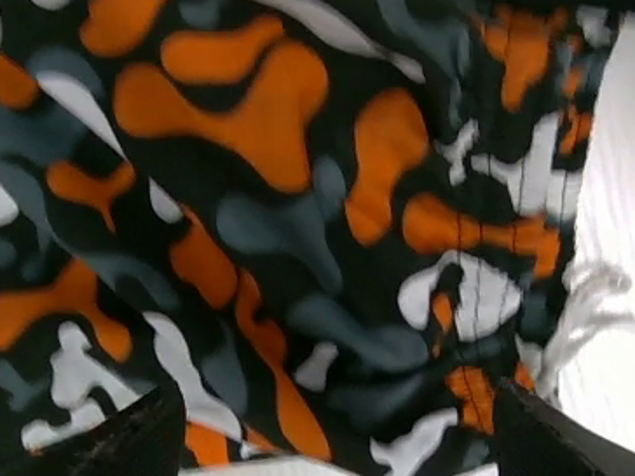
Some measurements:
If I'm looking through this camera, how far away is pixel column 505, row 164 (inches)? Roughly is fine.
around 8 inches
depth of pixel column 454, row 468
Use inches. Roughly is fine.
around 8 inches
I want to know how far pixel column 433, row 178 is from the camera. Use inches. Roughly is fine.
around 8 inches
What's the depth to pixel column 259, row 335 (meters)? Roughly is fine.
around 0.22 meters
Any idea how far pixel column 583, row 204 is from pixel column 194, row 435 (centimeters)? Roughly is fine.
around 16 centimeters
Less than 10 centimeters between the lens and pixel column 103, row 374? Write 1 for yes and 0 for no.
0
